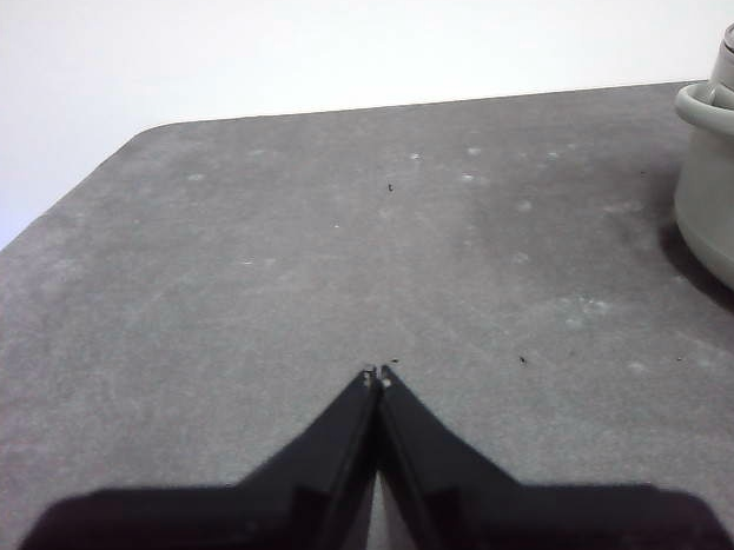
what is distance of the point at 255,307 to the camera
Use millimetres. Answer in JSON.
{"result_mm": 373}
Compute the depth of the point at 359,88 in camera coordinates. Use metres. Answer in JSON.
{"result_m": 0.743}
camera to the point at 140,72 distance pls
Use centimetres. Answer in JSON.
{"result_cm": 72.6}
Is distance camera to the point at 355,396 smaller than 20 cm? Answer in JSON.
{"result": true}
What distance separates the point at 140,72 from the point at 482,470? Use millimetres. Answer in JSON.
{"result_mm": 780}
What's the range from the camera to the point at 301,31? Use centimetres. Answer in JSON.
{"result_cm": 70.4}
